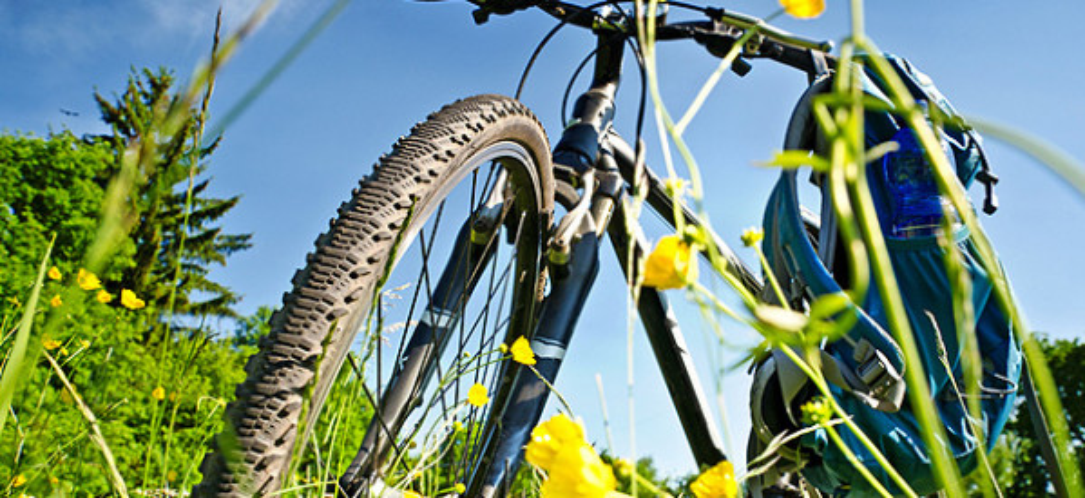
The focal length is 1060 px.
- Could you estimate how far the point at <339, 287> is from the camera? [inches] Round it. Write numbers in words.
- Thirty-five inches.
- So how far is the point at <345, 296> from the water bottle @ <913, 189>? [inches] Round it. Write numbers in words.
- Thirty-one inches.
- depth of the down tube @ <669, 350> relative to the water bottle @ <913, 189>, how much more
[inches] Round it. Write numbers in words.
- Eleven inches.
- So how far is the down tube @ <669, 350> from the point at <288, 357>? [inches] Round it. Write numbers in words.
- Thirty-four inches.
